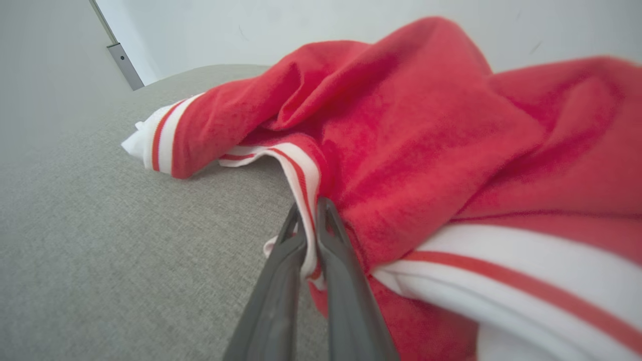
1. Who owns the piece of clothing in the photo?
I can't tell who owns it from the photo.
2. depth of the garment at [412, 135]
Report lengths in mm.
92
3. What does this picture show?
A dark gripper pinches the striped white trim of a red garment lying on a grey fabric surface, with a pale wall behind it.
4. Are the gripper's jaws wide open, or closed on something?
The gripper's jaws are closed on a striped edge of the fabric.
5. So is the spot at pixel [55, 327] further from the camera than 200 mm, would you say?
No
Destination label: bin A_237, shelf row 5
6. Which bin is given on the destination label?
The label gives bin A_237.
7. how much farther is the spot at pixel [154, 181] compared to the spot at pixel [350, 114]
Report lengths in mm.
50
